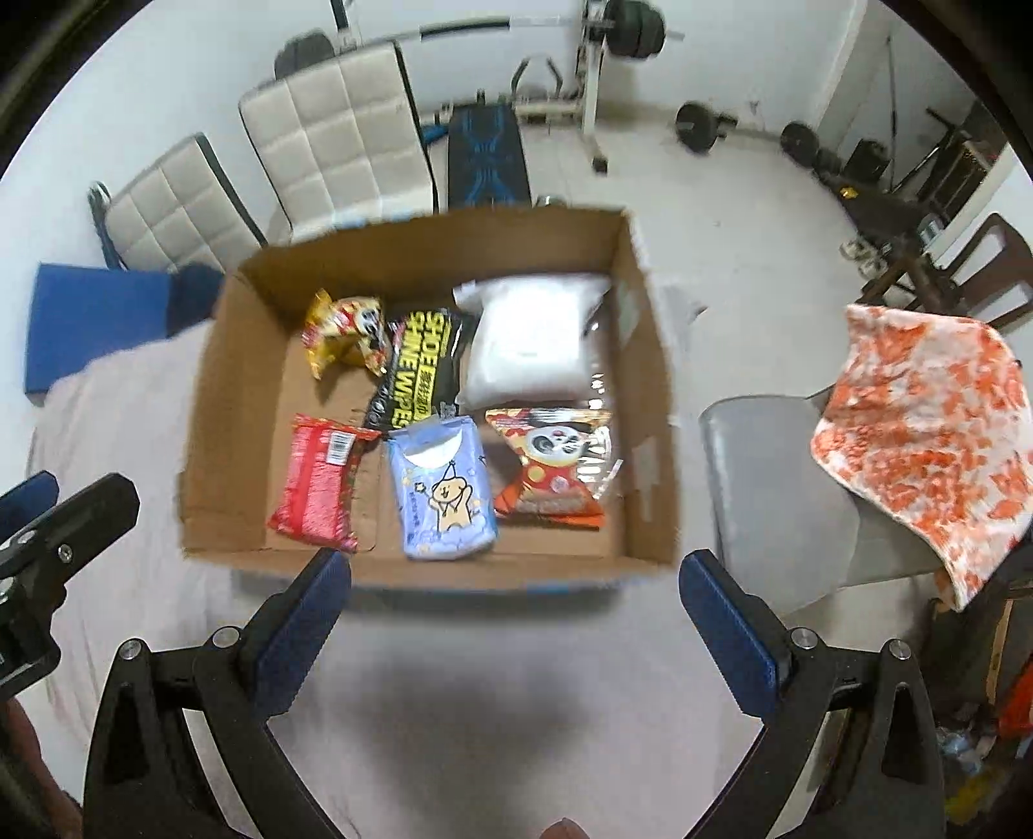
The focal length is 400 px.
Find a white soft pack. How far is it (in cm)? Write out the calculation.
Location: (536, 339)
Edges: (477, 333), (591, 352)
Span in the image = √((591 − 477)² + (352 − 333)²) = 116 px
Physical span ≈ 8.4 cm
Distance = focal length × physical span / span in the image = 400 × 8.4 / 116 = 29.0 cm
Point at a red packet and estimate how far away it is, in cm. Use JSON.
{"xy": [317, 485], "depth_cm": 28.3}
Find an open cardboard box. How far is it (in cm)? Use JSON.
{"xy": [214, 414], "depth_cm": 25.1}
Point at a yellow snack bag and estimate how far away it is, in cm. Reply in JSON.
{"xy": [343, 333], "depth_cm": 29.7}
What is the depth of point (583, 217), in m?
0.26
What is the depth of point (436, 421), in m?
0.29
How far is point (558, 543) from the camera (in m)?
0.29
